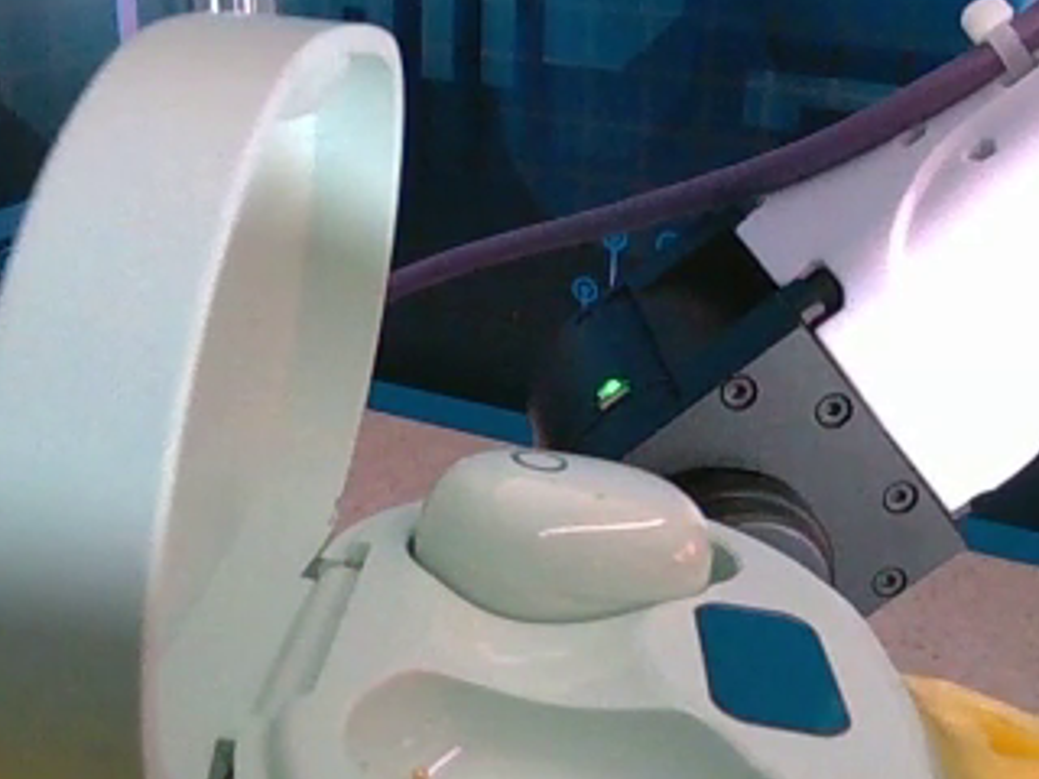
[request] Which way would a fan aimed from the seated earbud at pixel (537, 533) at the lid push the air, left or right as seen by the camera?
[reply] left
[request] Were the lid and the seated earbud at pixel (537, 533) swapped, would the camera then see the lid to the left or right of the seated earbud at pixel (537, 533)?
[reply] right
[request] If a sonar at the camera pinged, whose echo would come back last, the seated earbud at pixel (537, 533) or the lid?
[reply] the seated earbud
